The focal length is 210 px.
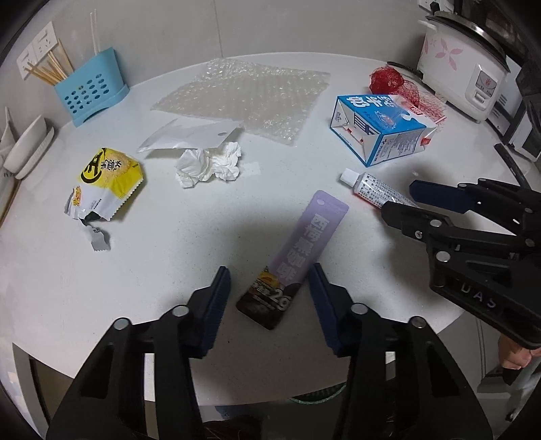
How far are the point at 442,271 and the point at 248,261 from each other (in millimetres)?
110

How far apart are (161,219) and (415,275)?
198 mm

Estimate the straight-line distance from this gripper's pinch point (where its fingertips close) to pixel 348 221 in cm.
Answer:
7.0

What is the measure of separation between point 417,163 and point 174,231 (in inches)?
9.55

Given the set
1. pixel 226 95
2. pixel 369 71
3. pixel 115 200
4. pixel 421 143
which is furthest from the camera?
pixel 369 71

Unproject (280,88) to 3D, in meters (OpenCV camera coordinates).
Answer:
(0.016, -0.182, 0.241)

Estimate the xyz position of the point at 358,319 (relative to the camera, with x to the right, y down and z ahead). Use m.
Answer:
(0.034, 0.037, 0.068)

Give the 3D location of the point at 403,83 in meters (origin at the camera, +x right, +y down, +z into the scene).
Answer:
(0.193, -0.198, 0.199)

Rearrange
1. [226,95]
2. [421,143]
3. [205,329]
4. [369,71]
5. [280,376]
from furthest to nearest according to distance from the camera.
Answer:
[369,71] → [226,95] → [421,143] → [280,376] → [205,329]

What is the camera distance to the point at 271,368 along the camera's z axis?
0.325 feet

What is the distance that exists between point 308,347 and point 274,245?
0.069m

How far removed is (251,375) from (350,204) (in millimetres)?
137

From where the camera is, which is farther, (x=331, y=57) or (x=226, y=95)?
(x=331, y=57)

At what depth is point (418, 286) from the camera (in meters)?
0.117

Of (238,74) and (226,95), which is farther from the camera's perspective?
(238,74)

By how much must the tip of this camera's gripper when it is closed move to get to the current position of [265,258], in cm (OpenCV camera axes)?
(-0.2, -1.1, 0.2)

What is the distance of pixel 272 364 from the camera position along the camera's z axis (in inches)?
3.95

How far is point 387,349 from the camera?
59 millimetres

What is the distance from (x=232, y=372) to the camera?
0.098m

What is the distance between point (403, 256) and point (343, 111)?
13.7cm

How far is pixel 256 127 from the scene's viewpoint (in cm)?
19.8

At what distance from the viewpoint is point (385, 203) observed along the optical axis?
0.416 feet

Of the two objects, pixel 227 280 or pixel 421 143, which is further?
pixel 421 143

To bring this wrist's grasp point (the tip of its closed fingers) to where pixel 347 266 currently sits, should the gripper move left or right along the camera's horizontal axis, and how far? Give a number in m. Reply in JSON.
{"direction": "right", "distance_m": 0.052}

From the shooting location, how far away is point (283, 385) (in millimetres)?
94

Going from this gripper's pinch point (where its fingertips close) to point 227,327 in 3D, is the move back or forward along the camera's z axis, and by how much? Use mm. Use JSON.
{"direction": "back", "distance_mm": 19}

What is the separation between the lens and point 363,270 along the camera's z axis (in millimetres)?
126
